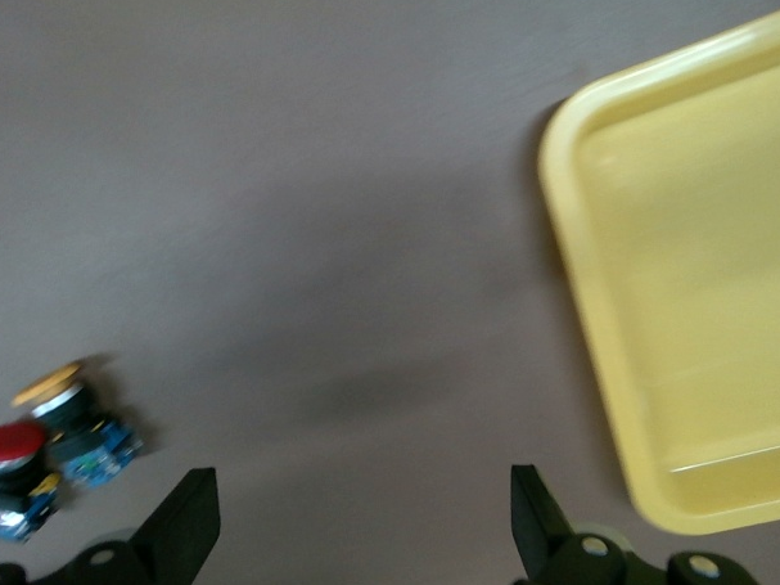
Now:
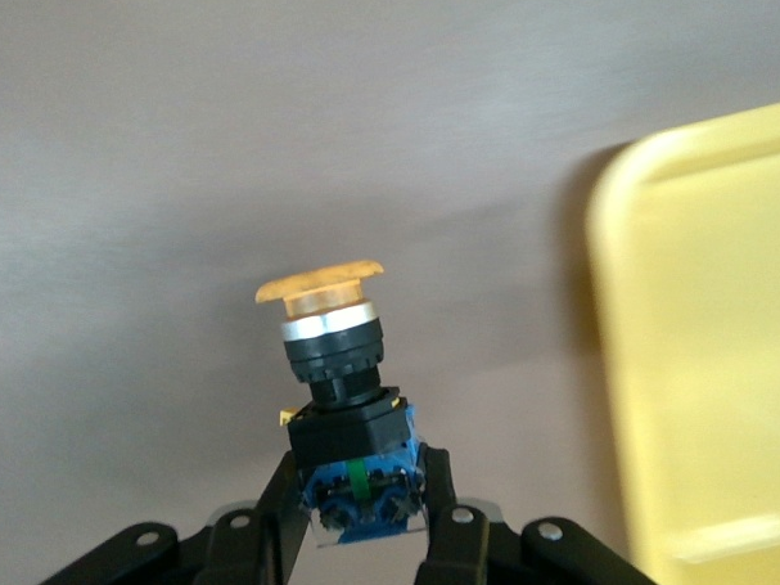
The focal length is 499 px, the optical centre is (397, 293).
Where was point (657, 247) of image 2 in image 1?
[616, 185]
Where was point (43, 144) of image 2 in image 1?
[107, 157]
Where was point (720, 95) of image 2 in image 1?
[660, 39]
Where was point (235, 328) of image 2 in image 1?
[265, 287]
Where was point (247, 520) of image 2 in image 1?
on the gripper
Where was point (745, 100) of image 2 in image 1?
[686, 40]
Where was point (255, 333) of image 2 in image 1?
[280, 290]
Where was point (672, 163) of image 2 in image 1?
[610, 109]
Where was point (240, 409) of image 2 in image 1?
[276, 353]
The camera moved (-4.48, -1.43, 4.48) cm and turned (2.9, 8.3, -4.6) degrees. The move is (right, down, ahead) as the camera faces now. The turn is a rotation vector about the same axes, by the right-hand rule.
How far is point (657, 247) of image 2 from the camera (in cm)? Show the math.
Match in image 1: (616, 185)
Lens distortion: small
Without the rotation = (616, 185) rotated by (-2.9, -8.3, 4.6) degrees = (539, 230)
Parallax in x = 539 - 657 = -118 px
Pixels from centre = 539 - 397 = 142 px
Depth = (focal length * move right - pixels from centre * move ahead) / parallax = (499 * (-4.48) - 142 * 4.48) / (-118) = (-2235.52 - 636.16) / (-118) = -2871.68 / (-118) = 24.3 cm
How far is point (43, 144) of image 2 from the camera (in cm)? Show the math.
Match in image 1: (107, 157)
Lens distortion: small
Without the rotation = (107, 157) rotated by (-2.9, -8.3, 4.6) degrees = (18, 144)
Parallax in x = 18 - 43 = -25 px
Pixels from centre = 18 - 397 = -379 px
Depth = (focal length * move right - pixels from centre * move ahead) / parallax = (499 * (-4.48) - (-379) * 4.48) / (-25) = (-2235.52 - (-1697.92)) / (-25) = -537.6 / (-25) = 21.5 cm
